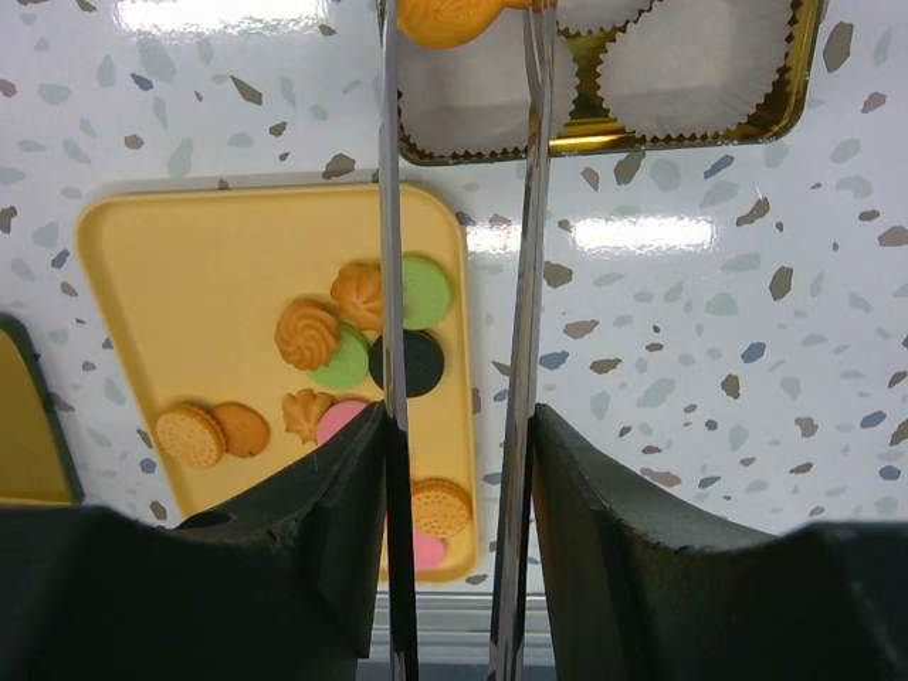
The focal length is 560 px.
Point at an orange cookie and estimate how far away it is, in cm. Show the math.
Pixel: (247, 432)
Edges: (225, 434), (265, 419)
Apparent size = √((265 − 225)² + (434 − 419)²) = 43 px
Actual size ≈ 2.9 cm
Depth = focal length × actual size ÷ apparent size = 560 × 2.9 ÷ 43 = 37.8 cm
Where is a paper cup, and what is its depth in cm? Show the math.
Pixel: (695, 67)
Edges: (599, 68), (779, 68)
Apparent size = 779 − 599 = 180 px
Actual size ≈ 7.8 cm
Depth = focal length × actual size ÷ apparent size = 560 × 7.8 ÷ 180 = 24.3 cm
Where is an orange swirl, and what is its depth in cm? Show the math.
Pixel: (307, 329)
Edges: (290, 362), (322, 307)
Apparent size = √((322 − 290)² + (362 − 307)²) = 64 px
Actual size ≈ 3.8 cm
Depth = focal length × actual size ÷ apparent size = 560 × 3.8 ÷ 64 = 33.2 cm
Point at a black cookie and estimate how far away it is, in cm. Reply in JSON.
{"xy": [423, 358], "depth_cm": 33.3}
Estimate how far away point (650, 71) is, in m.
0.263
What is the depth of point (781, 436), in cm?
36.7
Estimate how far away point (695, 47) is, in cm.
25.7
